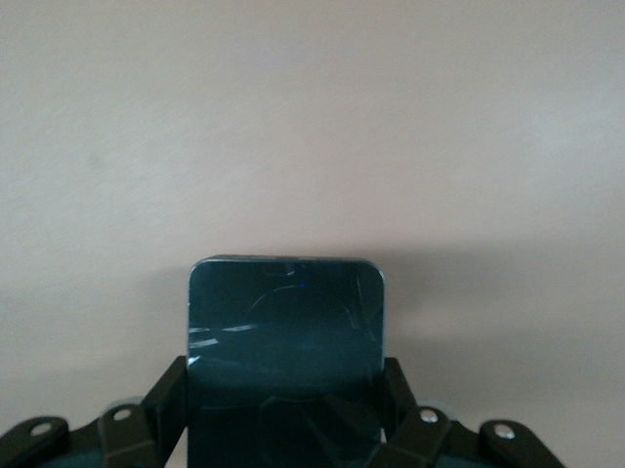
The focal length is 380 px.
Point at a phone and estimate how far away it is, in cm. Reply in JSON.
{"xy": [285, 356], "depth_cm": 13.9}
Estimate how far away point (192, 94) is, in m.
0.189
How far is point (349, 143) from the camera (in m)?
0.194
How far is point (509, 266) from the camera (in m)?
0.201
